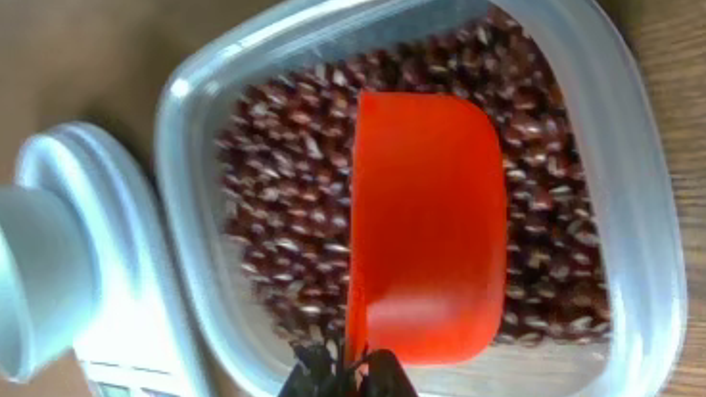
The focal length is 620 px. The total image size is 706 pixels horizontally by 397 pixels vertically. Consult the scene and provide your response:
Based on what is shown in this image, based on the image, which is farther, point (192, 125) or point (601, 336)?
point (192, 125)

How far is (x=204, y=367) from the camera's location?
380 millimetres

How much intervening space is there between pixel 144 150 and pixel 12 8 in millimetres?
208

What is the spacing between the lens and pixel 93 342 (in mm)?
449

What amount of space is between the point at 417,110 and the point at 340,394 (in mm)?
61

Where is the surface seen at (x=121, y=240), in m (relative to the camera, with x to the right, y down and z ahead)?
(-0.132, 0.024, 0.358)

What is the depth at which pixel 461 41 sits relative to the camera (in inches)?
6.20

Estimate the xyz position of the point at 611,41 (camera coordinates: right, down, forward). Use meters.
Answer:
(0.047, -0.028, 0.110)

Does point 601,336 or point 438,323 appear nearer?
point 438,323

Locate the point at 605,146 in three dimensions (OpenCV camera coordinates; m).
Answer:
(0.045, -0.009, 0.110)

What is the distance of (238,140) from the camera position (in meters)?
0.208

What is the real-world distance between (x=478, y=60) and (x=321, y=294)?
0.300 ft

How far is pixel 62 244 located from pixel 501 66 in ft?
0.957

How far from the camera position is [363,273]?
116 mm

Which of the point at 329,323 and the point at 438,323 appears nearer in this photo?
the point at 438,323

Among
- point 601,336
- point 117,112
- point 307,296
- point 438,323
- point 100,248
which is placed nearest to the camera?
point 438,323

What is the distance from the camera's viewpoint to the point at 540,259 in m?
0.160

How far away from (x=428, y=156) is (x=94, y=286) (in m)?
0.305

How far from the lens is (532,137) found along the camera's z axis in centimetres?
15.2

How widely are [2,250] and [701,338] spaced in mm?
324

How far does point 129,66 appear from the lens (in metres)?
0.370

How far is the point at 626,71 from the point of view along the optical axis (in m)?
0.110

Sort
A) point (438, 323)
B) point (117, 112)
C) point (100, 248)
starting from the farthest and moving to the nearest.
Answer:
point (117, 112) > point (100, 248) > point (438, 323)
